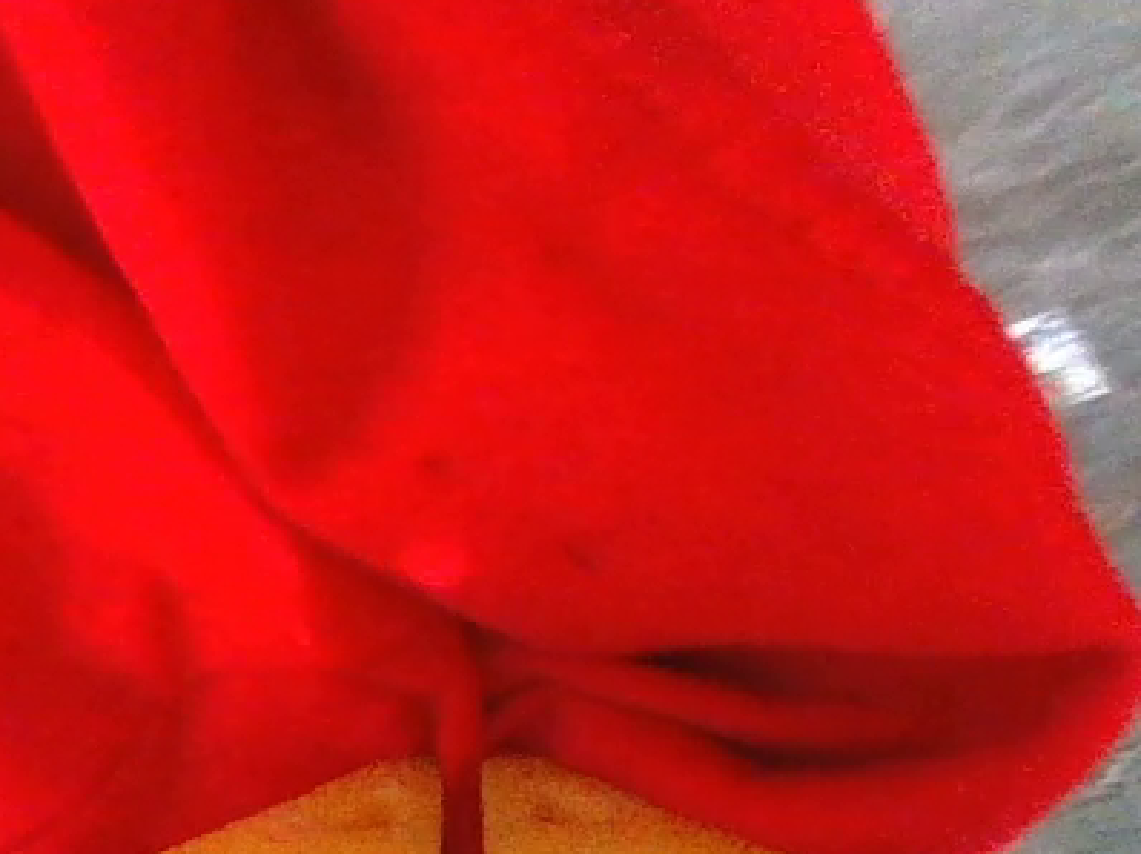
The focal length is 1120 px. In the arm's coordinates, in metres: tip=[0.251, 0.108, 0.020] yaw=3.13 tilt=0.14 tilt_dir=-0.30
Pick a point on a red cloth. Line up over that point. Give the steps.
Red cloth: pixel (245, 242)
Where the gripper would land: (478, 750)
Gap right in the image ≈ -0.017 m
Gap up in the image ≈ 0.047 m
Image right, in the arm's axes = (cos(yaw), sin(yaw)) = (cos(3.13), sin(3.13)) = (-1.000, 0.012)
Image up, in the arm's axes = (-sin(yaw), cos(yaw)) = (-0.012, -1.000)
Move = gap right * image right + gap up * image up = -0.017 * (-1.000, 0.012) + 0.047 * (-0.012, -1.000) = (0.016, -0.047) m
New position = tip + move = (0.251, 0.108) + (0.016, -0.047) = (0.267, 0.061) m
Length of the move = sqrt(0.016^2 + (-0.047)^2) = 0.050 m
Already lined up (within 0.02 m)? 0.050 >= 0.02, so no
